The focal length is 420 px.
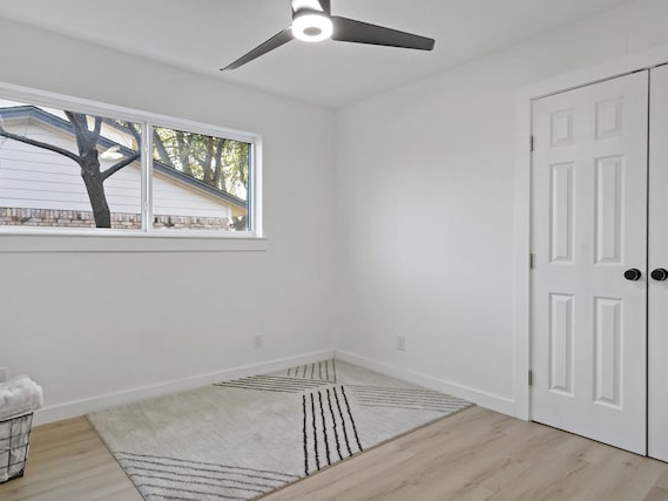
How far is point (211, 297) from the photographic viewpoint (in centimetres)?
346

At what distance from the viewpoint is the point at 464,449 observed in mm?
2370

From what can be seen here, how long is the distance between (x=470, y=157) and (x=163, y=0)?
218 centimetres

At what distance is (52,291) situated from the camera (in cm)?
275

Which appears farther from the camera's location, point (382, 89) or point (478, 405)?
point (382, 89)

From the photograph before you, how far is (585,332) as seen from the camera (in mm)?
2488

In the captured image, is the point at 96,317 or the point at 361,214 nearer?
the point at 96,317

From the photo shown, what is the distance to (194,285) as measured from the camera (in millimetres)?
3361

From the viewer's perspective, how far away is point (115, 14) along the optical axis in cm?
249

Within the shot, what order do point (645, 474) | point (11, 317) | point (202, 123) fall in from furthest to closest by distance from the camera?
point (202, 123) > point (11, 317) > point (645, 474)

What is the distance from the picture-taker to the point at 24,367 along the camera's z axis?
2646 mm

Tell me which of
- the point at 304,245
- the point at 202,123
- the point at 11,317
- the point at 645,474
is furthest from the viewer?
the point at 304,245

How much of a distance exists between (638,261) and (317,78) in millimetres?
2581

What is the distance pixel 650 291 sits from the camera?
2.23 m

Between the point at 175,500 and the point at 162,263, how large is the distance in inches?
68.9

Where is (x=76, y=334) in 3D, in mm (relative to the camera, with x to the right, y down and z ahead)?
(-1708, 562, 2839)

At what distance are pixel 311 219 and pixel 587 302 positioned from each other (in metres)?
2.46

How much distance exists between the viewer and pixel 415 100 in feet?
11.4

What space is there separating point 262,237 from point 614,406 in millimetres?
2812

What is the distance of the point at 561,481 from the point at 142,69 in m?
3.64

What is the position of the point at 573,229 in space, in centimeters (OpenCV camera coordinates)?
(145, -13, 253)

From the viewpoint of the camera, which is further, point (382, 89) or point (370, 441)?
point (382, 89)

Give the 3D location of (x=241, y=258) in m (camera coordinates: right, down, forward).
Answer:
(-0.79, 0.07, 3.64)
